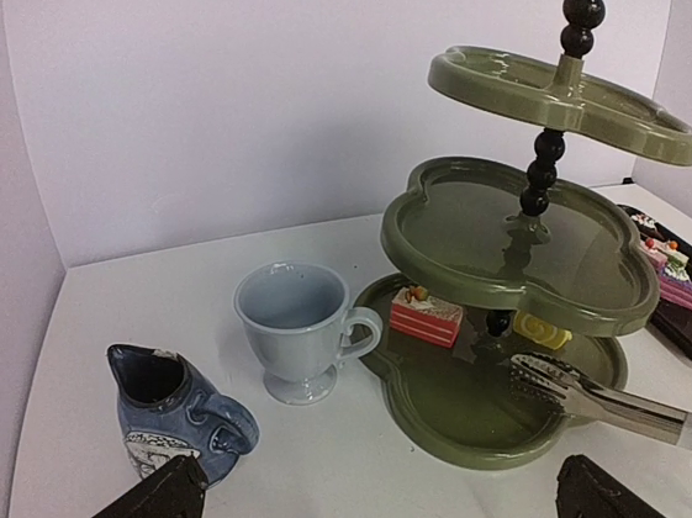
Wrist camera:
Image-frame direction for moving the white cup into line with the gripper: left or right?
1: left
2: right
=> 2
In terms of the image's left and right, which way does the white cup go to reach the pink layered cake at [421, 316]?
1: right
2: left
=> 1
Would a 0.6 m advance of the gripper leave its fingertips short of the spot where they're even with the white cup?
1: No
2: Yes
=> 1
